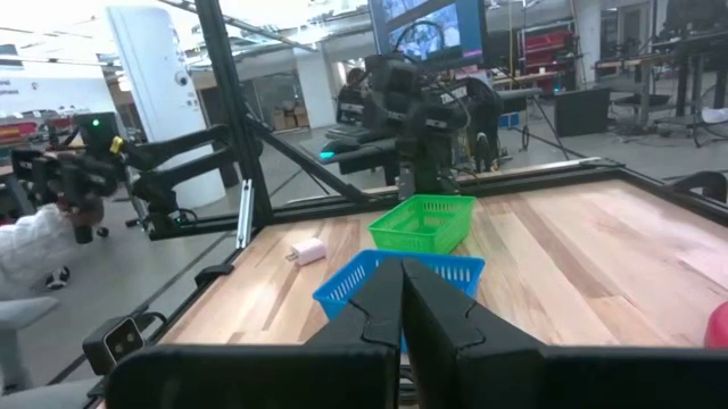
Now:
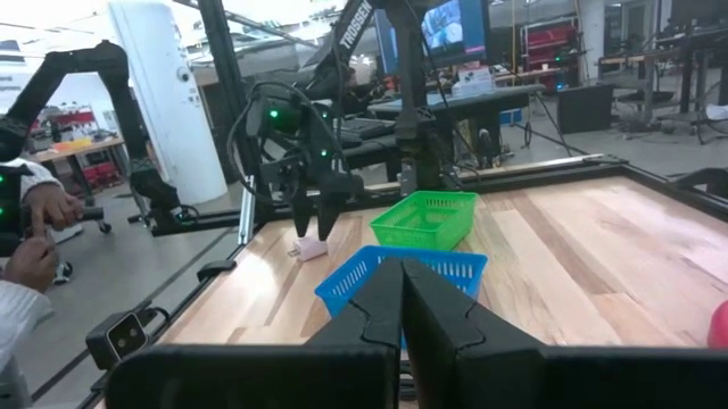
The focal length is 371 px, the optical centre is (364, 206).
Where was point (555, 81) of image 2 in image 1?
[552, 84]
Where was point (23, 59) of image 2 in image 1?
[21, 63]
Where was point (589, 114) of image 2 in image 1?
[586, 117]
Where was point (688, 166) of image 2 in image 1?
[685, 169]
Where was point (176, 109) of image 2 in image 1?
[174, 113]
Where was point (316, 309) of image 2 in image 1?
[314, 313]
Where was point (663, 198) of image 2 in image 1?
[659, 201]
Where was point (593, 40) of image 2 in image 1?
[589, 44]
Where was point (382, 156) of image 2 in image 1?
[380, 159]
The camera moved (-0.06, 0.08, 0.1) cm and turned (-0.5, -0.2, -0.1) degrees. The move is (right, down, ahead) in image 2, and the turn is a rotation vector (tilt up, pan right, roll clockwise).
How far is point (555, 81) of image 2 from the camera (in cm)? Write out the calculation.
In image 1: (552, 84)
Lens distortion: small
Without the rotation = (552, 84) rotated by (0.5, 0.2, 0.1) degrees = (554, 81)
Shift in x = 554 − 555 = -1 px, too small to triangulate
Estimated depth ≈ 389.3 cm
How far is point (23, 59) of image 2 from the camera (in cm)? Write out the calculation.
In image 1: (21, 63)
Lens distortion: small
Without the rotation = (21, 63) rotated by (0.5, 0.2, 0.1) degrees = (22, 59)
Shift in x = 22 − 23 = -1 px, too small to triangulate
Estimated depth ≈ 350.3 cm
